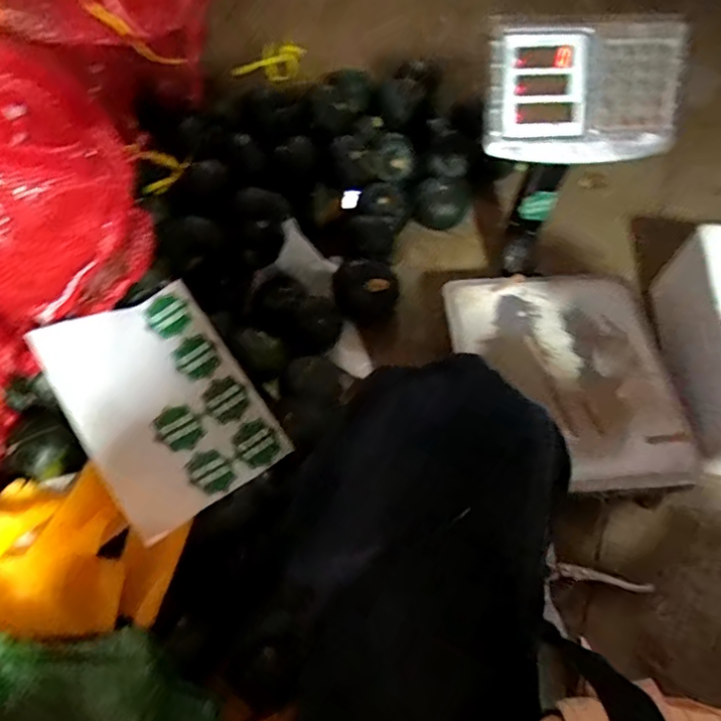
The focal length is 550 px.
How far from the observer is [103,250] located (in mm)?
632

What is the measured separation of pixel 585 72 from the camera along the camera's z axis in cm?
65.3

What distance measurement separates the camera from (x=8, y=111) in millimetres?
552

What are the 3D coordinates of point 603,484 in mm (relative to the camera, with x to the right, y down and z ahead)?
(303, 154, 695)

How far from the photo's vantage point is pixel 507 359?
0.76 metres

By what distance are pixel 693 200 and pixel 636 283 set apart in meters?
0.35

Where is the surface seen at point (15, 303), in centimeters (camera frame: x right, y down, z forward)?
(-36.5, -6.0, 58.2)

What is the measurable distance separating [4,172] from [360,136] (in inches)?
24.88

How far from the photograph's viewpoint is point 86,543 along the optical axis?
574 mm

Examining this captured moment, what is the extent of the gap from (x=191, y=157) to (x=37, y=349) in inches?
16.10

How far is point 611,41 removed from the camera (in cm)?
63.1

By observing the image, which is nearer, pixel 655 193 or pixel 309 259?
pixel 309 259

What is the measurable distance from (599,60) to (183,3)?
0.63m

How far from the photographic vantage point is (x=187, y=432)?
65.7 cm

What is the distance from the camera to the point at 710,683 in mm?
671

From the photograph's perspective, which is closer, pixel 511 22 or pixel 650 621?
pixel 511 22

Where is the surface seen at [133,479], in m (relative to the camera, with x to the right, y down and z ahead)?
(-0.246, 0.129, 0.600)

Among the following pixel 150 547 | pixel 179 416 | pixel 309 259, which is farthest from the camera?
pixel 309 259

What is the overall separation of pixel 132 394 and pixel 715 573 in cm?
75.6

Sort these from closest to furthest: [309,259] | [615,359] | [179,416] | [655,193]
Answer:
[179,416] < [615,359] < [309,259] < [655,193]

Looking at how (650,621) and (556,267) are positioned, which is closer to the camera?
(650,621)

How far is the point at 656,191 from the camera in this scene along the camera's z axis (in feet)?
3.27

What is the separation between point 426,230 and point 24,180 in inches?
24.21
